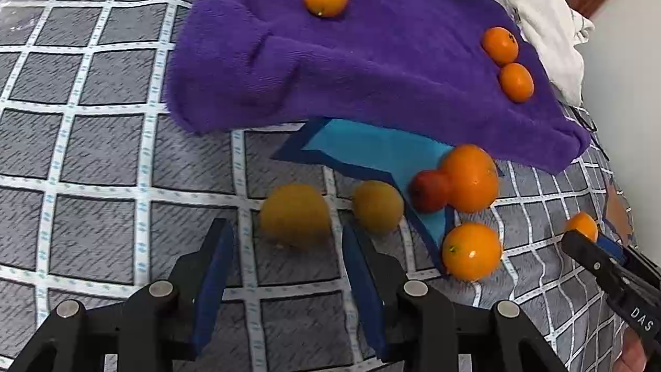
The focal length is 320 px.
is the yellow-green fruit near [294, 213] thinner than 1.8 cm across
no

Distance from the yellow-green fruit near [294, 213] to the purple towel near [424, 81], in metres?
0.102 m

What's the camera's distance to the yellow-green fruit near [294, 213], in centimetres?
12.2 cm

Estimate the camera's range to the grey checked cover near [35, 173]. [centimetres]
10.6 cm

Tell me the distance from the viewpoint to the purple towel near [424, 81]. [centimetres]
16.1 cm

